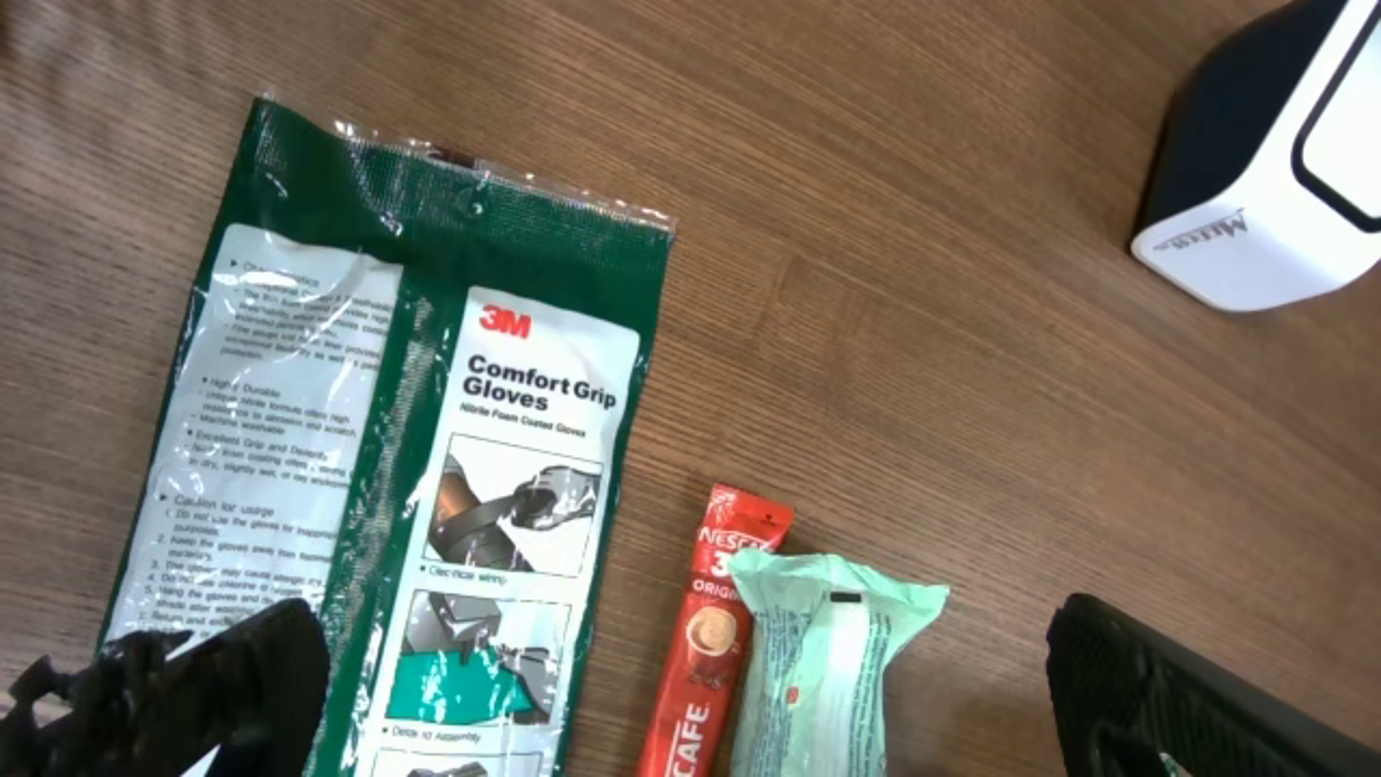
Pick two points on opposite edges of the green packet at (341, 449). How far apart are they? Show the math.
Physical size ≈ 13.2 cm
Endpoints: (164, 403), (609, 521)
Size in pixels = sqrt((609 - 164)^2 + (521 - 403)^2) = 460 px
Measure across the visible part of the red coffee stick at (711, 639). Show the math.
Physical size ≈ 2.6 cm
Endpoints: (676, 628), (746, 651)
Size in pixels = sqrt((746 - 676)^2 + (651 - 628)^2) = 74 px
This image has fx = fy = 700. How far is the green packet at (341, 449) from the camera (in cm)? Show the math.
Depth = focal length * physical size / size in pixels = 700 * 13.2 / 460 = 20.1 cm
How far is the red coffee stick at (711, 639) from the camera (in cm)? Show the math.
Depth = focal length * physical size / size in pixels = 700 * 2.6 / 74 = 24.6 cm
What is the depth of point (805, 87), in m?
0.280
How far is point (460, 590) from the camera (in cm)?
21.2
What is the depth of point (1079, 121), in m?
0.330
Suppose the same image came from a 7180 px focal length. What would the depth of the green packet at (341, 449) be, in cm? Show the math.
Depth = focal length * physical size / size in pixels = 7180 * 13.2 / 460 = 206.0 cm
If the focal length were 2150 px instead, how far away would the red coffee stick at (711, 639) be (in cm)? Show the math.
Depth = focal length * physical size / size in pixels = 2150 * 2.6 / 74 = 75.5 cm
